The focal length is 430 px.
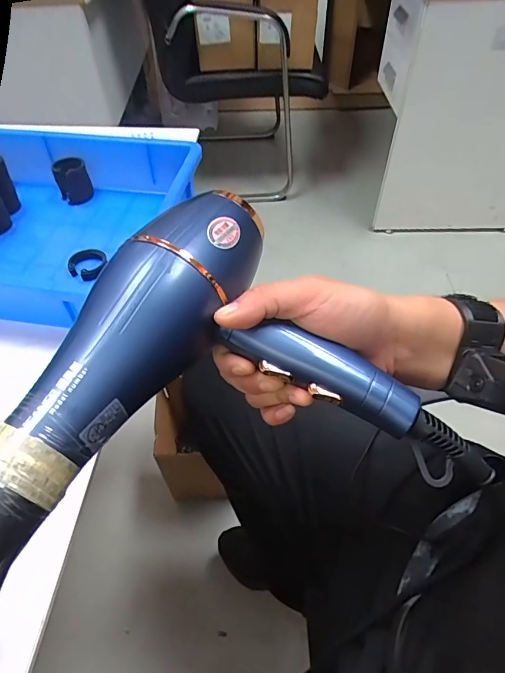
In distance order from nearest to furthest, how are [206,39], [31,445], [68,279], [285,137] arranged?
[31,445] < [68,279] < [206,39] < [285,137]

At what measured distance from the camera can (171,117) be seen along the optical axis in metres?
2.22

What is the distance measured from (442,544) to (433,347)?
0.16 meters

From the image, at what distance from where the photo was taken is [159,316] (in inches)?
9.73

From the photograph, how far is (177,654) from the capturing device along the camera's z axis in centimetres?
86.1

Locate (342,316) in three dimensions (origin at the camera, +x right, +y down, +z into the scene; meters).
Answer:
(0.054, -0.012, 0.259)

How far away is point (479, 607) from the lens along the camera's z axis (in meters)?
0.26

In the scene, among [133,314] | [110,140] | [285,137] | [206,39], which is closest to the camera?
[133,314]

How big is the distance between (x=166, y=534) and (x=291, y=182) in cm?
130.1

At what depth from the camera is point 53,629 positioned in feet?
2.81

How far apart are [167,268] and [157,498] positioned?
0.86 metres

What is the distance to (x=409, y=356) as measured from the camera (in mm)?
291

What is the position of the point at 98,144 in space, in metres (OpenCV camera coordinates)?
(-0.172, -0.214, 0.483)

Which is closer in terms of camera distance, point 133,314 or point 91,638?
point 133,314

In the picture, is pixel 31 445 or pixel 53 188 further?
pixel 53 188

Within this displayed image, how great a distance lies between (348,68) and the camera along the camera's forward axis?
6.835ft

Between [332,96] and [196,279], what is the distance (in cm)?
234.9

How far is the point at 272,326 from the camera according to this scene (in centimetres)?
26.7

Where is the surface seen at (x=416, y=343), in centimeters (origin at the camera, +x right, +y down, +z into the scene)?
(10.8, 0.5, 28.4)

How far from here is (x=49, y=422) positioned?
0.21 metres

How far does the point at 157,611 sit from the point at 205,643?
0.12 m

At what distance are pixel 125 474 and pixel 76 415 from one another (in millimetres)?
857

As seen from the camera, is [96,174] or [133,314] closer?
[133,314]
